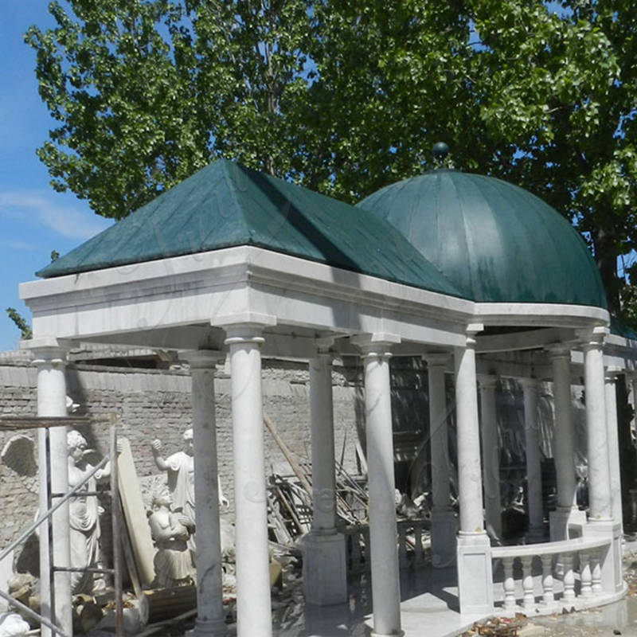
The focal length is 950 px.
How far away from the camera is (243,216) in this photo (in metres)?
8.20

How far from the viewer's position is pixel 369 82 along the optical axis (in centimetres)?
2141

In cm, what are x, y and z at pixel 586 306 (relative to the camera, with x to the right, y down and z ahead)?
(342, -15, 1216)

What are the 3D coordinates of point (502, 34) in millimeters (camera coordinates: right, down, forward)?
(3172, -4907, 16469)

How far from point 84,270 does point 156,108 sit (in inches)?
634

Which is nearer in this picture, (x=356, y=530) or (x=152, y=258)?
(x=152, y=258)

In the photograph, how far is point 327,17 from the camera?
24.6 m

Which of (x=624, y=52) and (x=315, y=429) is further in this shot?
(x=624, y=52)

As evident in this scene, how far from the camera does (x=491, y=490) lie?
51.7 ft

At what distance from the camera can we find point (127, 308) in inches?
329

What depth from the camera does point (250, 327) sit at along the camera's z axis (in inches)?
305

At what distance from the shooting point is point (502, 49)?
16.8 m

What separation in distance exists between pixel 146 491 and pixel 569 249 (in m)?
7.69

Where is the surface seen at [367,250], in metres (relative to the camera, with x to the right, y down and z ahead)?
(0.51, -0.71, 10.00)

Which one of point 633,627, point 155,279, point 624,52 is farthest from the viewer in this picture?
point 624,52

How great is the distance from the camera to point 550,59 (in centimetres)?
1652

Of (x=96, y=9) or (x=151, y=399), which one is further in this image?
(x=96, y=9)

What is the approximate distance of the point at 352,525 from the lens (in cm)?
1659

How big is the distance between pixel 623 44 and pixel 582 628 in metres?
10.6

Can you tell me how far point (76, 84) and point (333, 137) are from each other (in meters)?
7.73

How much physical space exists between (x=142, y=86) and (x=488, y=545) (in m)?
17.3

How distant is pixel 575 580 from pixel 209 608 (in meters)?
5.37

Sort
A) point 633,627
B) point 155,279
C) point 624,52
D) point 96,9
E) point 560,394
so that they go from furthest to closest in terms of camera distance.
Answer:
point 96,9
point 624,52
point 560,394
point 633,627
point 155,279
